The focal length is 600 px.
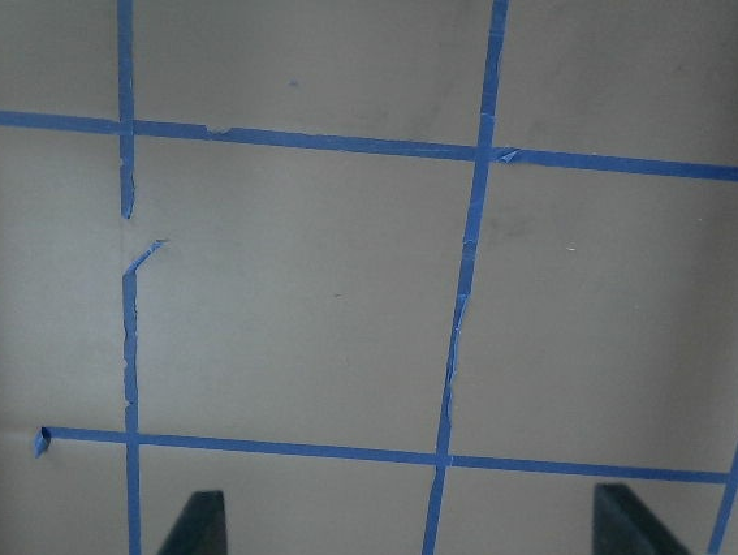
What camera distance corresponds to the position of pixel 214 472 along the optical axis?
478 mm

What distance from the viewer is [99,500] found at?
0.484m

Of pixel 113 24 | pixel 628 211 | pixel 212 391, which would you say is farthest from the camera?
pixel 212 391

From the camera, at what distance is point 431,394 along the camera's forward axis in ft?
1.517

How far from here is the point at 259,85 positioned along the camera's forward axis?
0.401 m

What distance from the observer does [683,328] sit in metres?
0.451

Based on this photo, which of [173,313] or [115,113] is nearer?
[115,113]

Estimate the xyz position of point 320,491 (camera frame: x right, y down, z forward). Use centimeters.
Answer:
(-3.9, 17.2, 48.4)

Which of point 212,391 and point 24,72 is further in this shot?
point 212,391

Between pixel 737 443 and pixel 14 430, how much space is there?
56.8 cm

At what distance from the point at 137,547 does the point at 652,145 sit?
50.4cm

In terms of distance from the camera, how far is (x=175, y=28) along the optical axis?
1.282ft

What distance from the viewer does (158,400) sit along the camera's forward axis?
1.513 feet

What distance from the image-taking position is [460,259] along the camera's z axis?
0.435m

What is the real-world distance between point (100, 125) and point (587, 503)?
1.529 ft

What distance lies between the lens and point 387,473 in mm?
480

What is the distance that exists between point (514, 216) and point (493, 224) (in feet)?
0.050

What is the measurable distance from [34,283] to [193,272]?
0.117 metres

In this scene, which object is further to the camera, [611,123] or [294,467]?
[294,467]

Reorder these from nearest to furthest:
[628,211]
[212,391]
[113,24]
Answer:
[113,24]
[628,211]
[212,391]

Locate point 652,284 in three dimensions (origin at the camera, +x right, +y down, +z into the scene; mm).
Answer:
(206, 5, 442)

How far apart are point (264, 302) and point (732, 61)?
14.02 inches

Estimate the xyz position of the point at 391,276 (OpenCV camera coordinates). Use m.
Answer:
(0.016, 0.000, 0.437)
